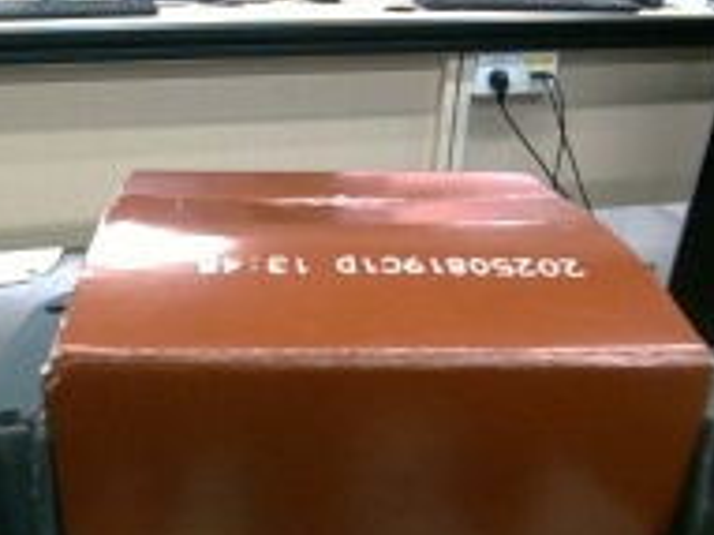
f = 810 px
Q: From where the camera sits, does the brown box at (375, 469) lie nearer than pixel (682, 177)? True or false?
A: true
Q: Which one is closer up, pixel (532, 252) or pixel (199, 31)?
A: pixel (532, 252)
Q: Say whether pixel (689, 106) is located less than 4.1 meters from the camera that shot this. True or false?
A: true
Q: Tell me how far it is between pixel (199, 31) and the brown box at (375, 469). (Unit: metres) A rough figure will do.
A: ~0.94 meters
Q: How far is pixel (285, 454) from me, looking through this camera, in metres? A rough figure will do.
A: ~0.07 meters
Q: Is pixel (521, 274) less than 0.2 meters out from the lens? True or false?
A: true
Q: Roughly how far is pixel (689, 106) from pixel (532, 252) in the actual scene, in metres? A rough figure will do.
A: ~1.85 meters
